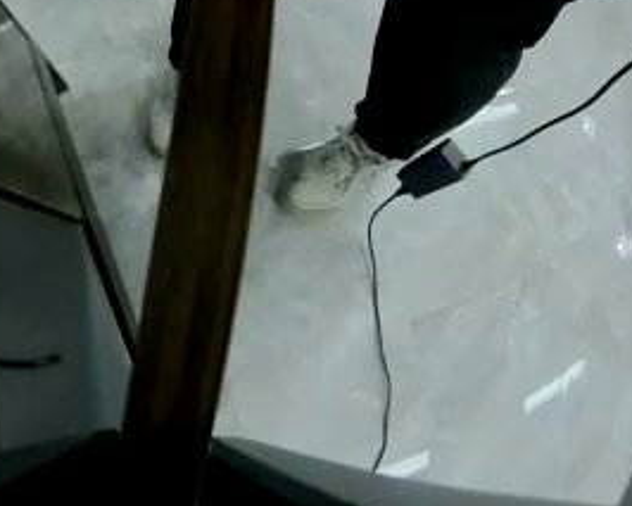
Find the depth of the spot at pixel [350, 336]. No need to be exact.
0.71 meters

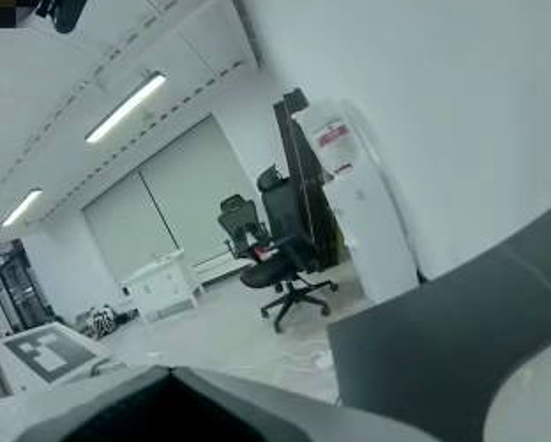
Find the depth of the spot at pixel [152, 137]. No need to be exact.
4.02 meters

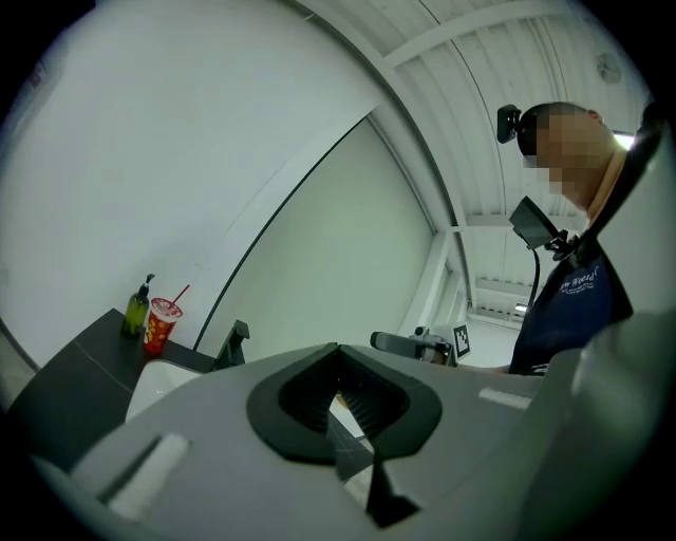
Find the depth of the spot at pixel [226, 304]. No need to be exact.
0.60 meters

